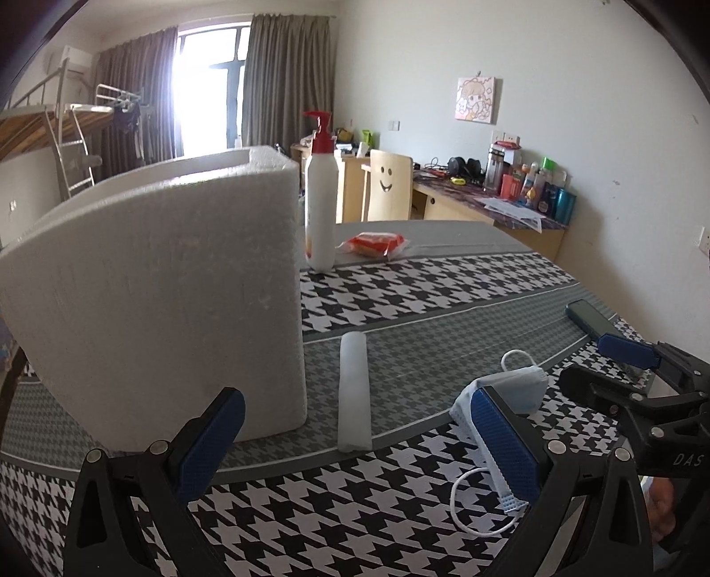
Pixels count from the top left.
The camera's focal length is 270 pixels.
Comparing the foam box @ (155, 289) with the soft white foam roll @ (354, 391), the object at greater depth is the soft white foam roll.
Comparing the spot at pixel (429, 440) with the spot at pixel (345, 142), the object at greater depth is the spot at pixel (345, 142).
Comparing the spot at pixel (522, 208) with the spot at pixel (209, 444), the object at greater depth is the spot at pixel (522, 208).
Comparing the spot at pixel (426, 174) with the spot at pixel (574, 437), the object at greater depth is the spot at pixel (426, 174).
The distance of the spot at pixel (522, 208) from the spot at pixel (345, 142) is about 229.4cm.
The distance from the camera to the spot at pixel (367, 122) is 226.4cm.
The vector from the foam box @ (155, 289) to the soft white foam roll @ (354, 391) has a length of 15.0cm.
